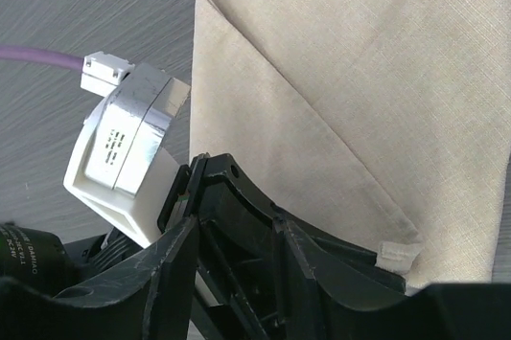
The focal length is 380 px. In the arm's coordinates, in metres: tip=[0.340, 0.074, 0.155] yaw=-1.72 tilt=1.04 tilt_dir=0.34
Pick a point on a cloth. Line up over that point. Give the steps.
Cloth: at (357, 77)
Where the gripper would land: (363, 210)
Error right in the picture: about -0.003 m
Error up in the picture: about 0.091 m
Picture right, in the arm's axes = (cos(yaw), sin(yaw)) = (cos(-1.72), sin(-1.72)) = (-0.149, -0.989)
Picture up, in the arm's axes = (-sin(yaw), cos(yaw)) = (0.989, -0.149)
Move = error right * picture right + error up * picture up = -0.003 * (-0.149, -0.989) + 0.091 * (0.989, -0.149) = (0.090, -0.011) m
Goal = tip + move = (0.340, 0.074) + (0.090, -0.011) = (0.430, 0.063) m
Distance to move = sqrt(0.090^2 + (-0.011)^2) = 0.091 m
Lined up before moving (within 0.02 m)? 0.091 >= 0.02, so no
